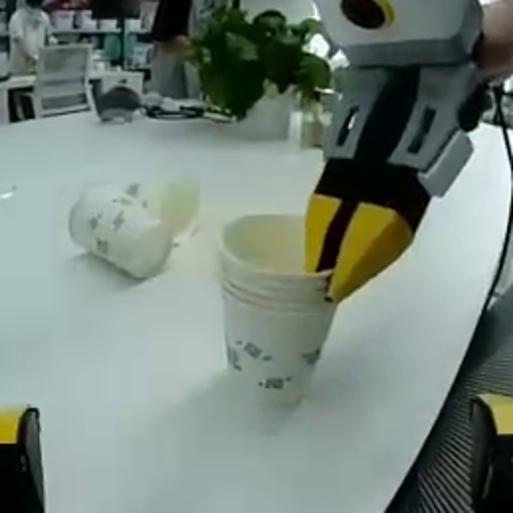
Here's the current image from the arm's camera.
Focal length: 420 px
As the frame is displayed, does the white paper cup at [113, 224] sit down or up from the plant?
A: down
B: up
A: down
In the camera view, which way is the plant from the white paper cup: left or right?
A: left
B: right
B: right
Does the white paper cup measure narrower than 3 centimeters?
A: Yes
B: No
B: No
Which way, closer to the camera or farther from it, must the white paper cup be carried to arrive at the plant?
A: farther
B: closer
A: farther
